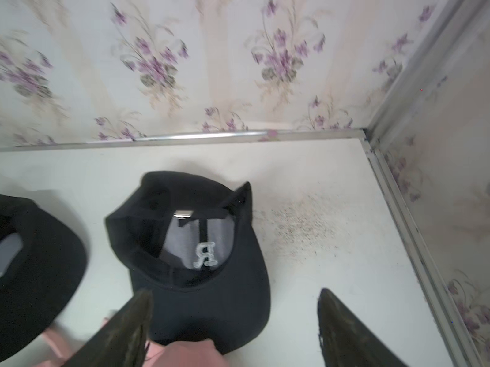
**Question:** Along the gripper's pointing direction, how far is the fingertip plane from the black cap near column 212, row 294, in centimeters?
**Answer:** 10.8 centimeters

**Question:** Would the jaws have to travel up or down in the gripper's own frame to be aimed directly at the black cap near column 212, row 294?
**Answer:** down

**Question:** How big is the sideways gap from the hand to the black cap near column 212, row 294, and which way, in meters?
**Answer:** left 0.023 meters

